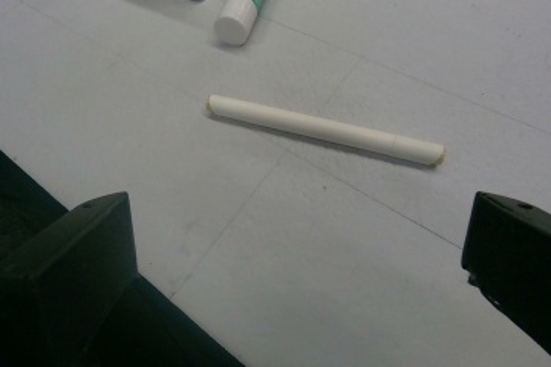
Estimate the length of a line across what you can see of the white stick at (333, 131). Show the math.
Physical size ≈ 14.6 cm
Edge pixels: (209, 103), (443, 157)
Size in pixels = √((443 − 209)² + (157 − 103)²) = 240 px
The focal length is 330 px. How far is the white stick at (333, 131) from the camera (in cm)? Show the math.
Distance = focal length × physical size ÷ size in pixels = 330 × 14.6 ÷ 240 = 20.1 cm
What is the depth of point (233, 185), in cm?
20.3
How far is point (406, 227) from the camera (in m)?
0.180
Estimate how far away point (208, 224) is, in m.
0.194
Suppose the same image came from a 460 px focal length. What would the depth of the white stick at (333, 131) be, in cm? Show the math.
Distance = focal length × physical size ÷ size in pixels = 460 × 14.6 ÷ 240 = 28.0 cm
